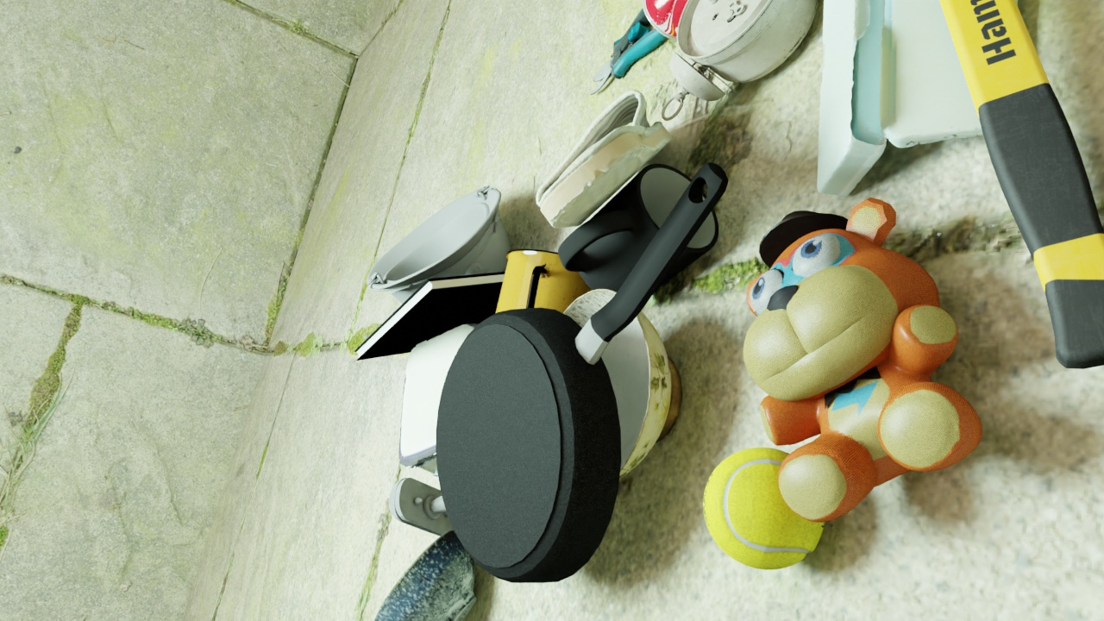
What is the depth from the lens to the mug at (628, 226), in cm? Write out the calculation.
Opposite edges: (582, 278), (690, 181)
Real size across the view ≈ 11.2 cm
Size in the image = √((690 - 582)² + (278 - 181)²) = 145 px
Focal length ≈ 790 px
Distance = focal length · real size / size in the image = 790 · 11.2 / 145 = 61.0 cm
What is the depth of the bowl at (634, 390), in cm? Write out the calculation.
Opposite edges: (587, 292), (645, 458)
Real size across the view ≈ 13.1 cm
Size in the image = √((645 - 587)² + (458 - 292)²) = 176 px
Distance = focal length · real size / size in the image = 790 · 13.1 / 176 = 58.8 cm
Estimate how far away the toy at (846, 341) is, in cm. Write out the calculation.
Opposite edges: (787, 214), (865, 496)
Real size across the view ≈ 15.2 cm
Size in the image = √((865 - 787)² + (496 - 214)²) = 293 px
Distance = focal length · real size / size in the image = 790 · 15.2 / 293 = 41.0 cm
